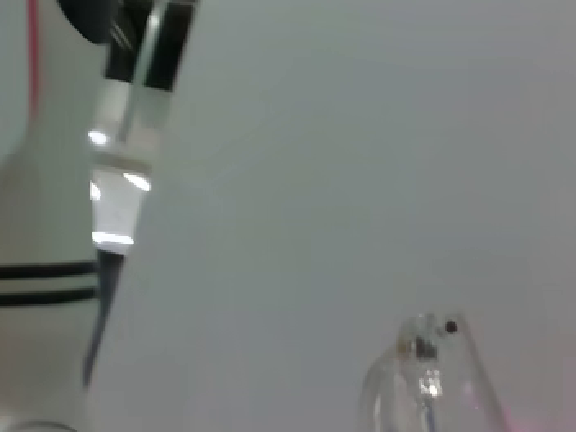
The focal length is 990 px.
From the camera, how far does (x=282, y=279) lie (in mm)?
811

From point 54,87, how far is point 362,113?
42.6 centimetres

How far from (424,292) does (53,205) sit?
0.40m

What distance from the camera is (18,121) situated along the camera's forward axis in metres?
0.40

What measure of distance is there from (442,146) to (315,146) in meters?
0.10

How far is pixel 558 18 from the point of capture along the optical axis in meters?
0.84

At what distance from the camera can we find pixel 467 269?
800 millimetres

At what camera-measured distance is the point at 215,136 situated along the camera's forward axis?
84.4 cm

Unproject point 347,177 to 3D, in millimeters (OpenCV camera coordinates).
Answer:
(49, -32, 826)

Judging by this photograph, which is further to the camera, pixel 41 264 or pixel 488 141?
pixel 488 141

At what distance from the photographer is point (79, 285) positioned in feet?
1.56

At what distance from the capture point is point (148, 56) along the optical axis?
4577mm

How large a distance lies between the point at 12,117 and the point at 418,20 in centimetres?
53.1

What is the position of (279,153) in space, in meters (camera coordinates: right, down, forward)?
(-0.007, -0.053, 0.836)

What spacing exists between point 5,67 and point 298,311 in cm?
47.1

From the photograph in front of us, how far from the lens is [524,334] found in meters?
0.79

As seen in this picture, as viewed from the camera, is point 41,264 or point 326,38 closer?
point 41,264

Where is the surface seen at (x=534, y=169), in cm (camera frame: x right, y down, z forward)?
(19.6, -3.8, 81.6)

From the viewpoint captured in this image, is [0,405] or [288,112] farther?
[288,112]

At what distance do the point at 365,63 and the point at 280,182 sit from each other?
127 millimetres

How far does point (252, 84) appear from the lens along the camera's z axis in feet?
2.79
